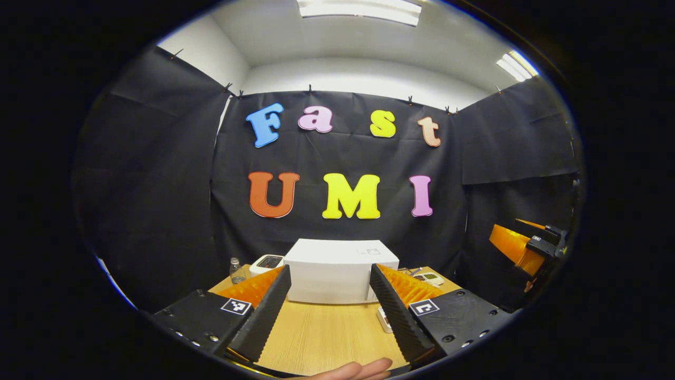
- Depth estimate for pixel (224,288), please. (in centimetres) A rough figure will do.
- about 49 centimetres
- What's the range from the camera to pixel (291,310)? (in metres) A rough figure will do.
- about 0.46 metres
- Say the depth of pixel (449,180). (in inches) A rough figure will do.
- about 39 inches
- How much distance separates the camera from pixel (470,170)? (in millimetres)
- about 920 millimetres
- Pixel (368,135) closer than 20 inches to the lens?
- no
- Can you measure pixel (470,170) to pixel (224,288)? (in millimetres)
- about 1647 millimetres
